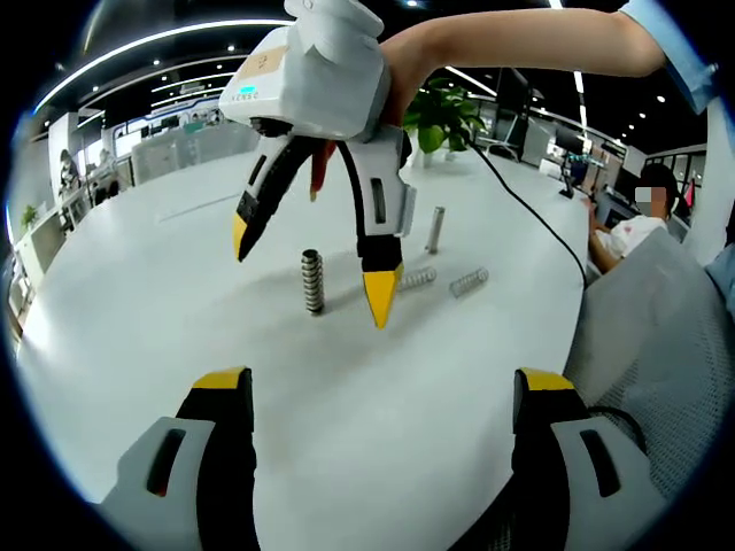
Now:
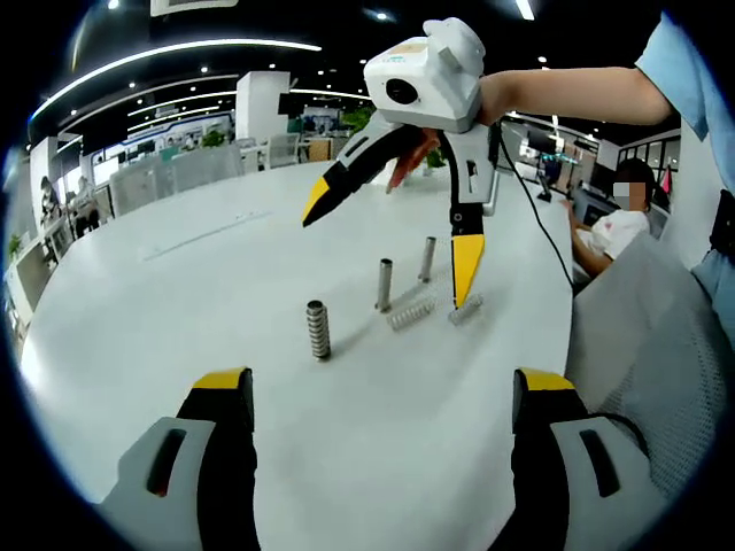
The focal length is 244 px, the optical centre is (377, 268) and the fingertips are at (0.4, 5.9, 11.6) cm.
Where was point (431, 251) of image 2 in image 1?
[439, 223]
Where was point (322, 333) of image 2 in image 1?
[316, 284]
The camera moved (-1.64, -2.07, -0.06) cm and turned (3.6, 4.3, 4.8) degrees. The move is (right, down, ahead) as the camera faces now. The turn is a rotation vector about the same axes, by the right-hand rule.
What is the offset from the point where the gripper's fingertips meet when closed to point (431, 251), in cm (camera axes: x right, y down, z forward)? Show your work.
In image 1: (439, 223)
Lens distortion: too large to triangulate
Depth by eye ~ 27.9 cm
Right of the camera = (x - centre x) * depth / focal length = (431 - 377) * 27.9 / 244 = 6.2 cm
Down from the camera = (y - centre y) * depth / focal length = (251 - 268) * 27.9 / 244 = -1.9 cm
From the fingertips = (right, down, depth) - fingertips = (6.2, -1.9, 27.9) - (0.4, 5.9, 11.6) = (5.8, -7.8, 16.3) cm
Between the fingers? no
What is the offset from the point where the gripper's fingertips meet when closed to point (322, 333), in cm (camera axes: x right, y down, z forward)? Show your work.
In image 1: (316, 284)
Lens distortion: too large to triangulate
Depth by eye ~ 17.5 cm
Right of the camera ~ -4.1 cm
Down from the camera ~ 4.9 cm
From the fingertips = (right, down, depth) - fingertips = (-4.1, 4.9, 17.5) - (0.4, 5.9, 11.6) = (-4.5, -1.0, 5.9) cm
Between the fingers? no
